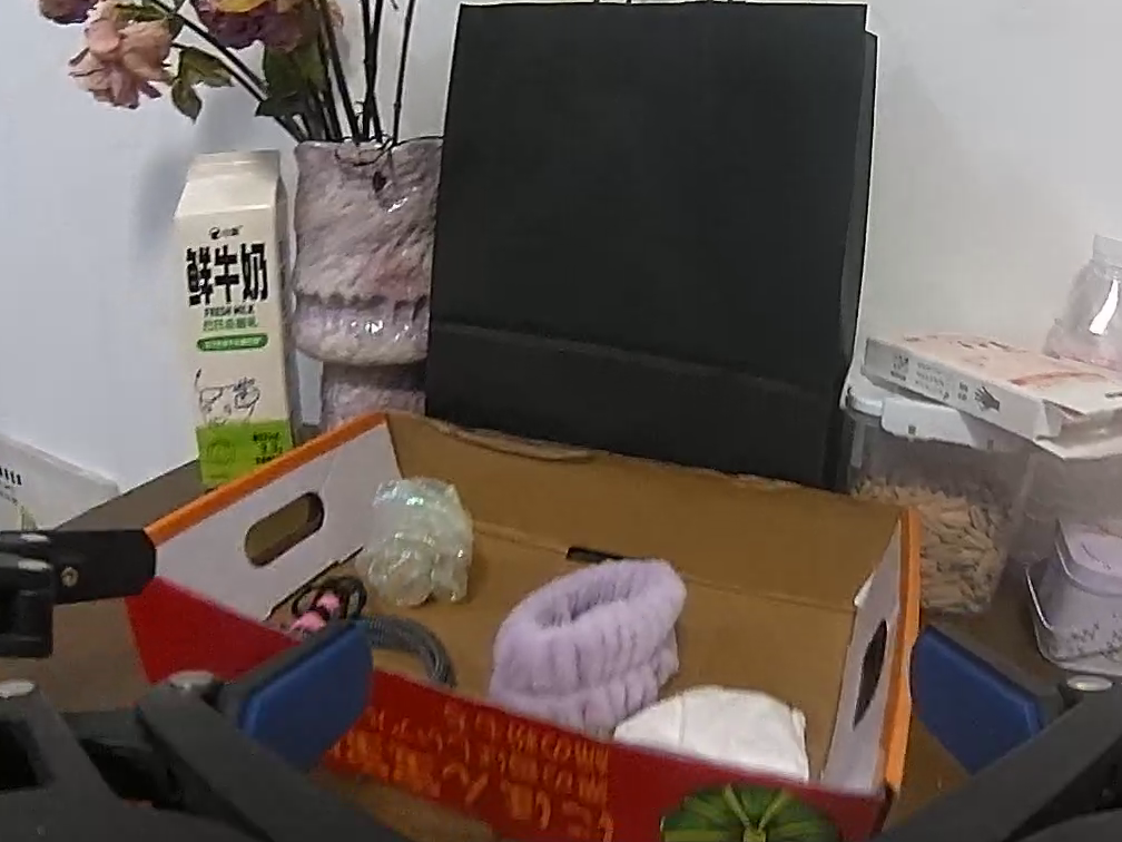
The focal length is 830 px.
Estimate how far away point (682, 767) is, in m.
0.237
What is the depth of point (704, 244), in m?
0.431
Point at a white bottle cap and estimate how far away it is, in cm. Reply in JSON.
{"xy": [1114, 252], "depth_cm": 42.7}
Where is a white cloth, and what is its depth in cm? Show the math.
Pixel: (718, 724)
Endpoints: (647, 707), (805, 742)
Size in pixels = √((805 - 647)² + (742 - 707)²) = 162 px
True size ≈ 6.9 cm
Distance from the camera = focal length · true size / size in pixels = 830 · 6.9 / 162 = 35.4 cm
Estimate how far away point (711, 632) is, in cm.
43.0
